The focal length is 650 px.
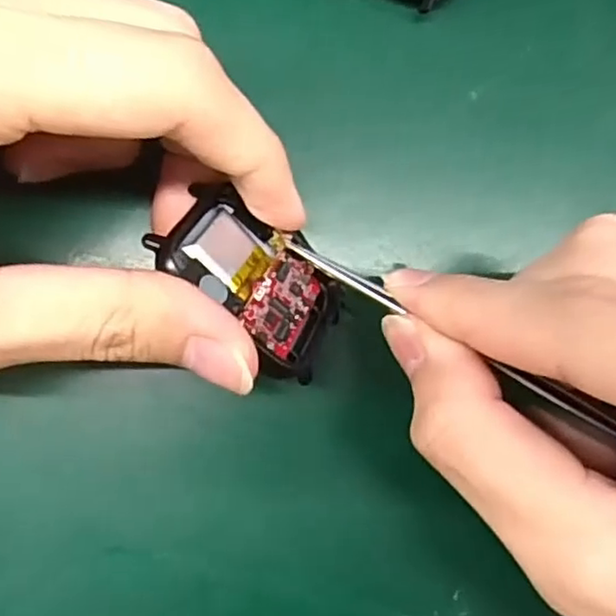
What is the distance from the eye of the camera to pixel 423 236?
17.7cm

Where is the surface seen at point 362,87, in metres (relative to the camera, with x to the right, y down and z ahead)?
(0.015, -0.060, 0.178)

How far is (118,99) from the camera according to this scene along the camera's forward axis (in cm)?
11.5

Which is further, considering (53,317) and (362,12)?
(362,12)

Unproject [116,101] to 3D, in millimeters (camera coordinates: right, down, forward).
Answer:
(-34, -37, 115)

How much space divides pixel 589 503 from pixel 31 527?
5.04 inches

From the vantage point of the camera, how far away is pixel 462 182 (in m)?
0.18

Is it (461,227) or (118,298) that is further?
(461,227)

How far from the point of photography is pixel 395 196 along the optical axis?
0.18 m

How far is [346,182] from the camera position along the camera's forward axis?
0.583 feet

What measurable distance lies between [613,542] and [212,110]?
112 mm

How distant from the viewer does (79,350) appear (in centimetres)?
13.0

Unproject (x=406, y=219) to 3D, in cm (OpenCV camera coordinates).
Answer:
(2.7, -2.4, 17.8)

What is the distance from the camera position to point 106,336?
13.0 centimetres

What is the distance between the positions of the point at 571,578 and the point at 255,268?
94mm

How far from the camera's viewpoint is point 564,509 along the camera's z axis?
4.94 inches

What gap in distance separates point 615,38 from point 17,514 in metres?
0.20

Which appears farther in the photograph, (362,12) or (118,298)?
(362,12)

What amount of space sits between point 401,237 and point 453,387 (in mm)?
54

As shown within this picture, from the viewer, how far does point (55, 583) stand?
0.529 feet
